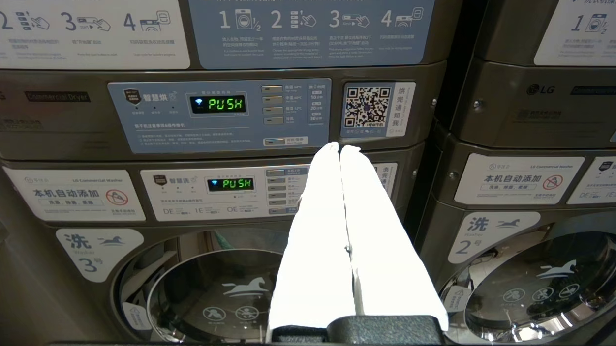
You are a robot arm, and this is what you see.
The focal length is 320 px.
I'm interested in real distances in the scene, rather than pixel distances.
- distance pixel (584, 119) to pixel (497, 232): 25 cm
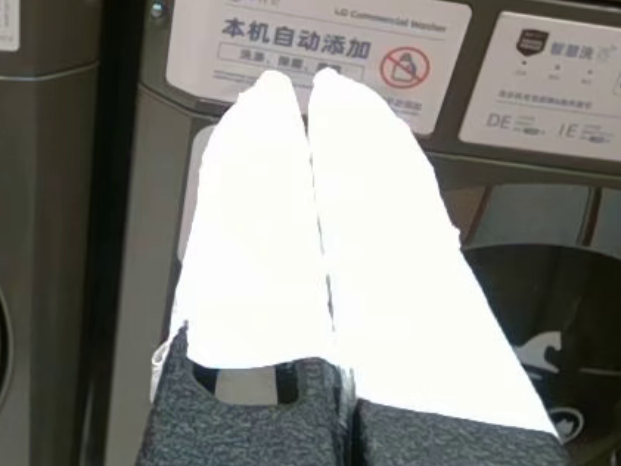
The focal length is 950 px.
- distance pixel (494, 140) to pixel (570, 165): 6 cm
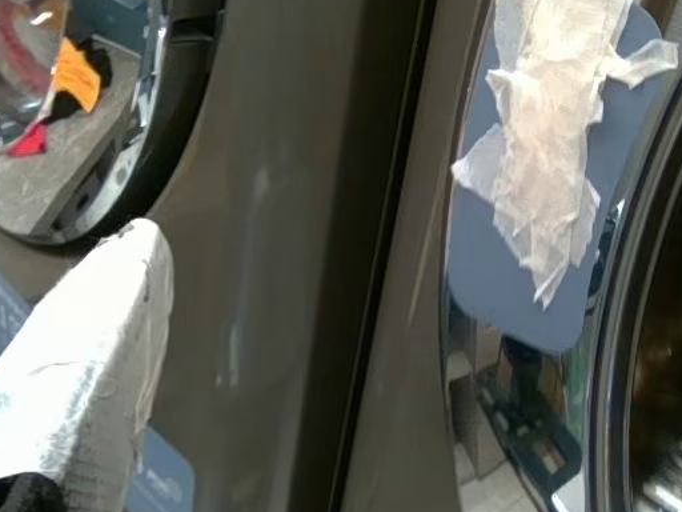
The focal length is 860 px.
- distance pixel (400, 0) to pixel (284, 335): 17 cm
